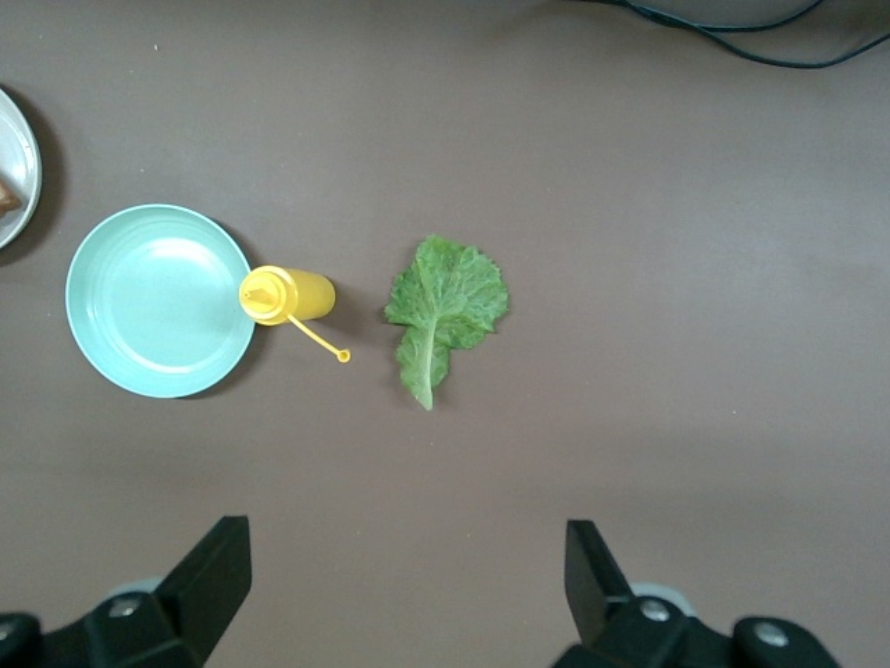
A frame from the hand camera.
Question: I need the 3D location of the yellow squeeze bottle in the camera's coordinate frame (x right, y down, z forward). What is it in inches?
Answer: [-5.3, -1.2, 16.5]

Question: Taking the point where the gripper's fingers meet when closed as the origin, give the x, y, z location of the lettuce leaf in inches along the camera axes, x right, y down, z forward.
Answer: [0.5, -3.9, 15.2]

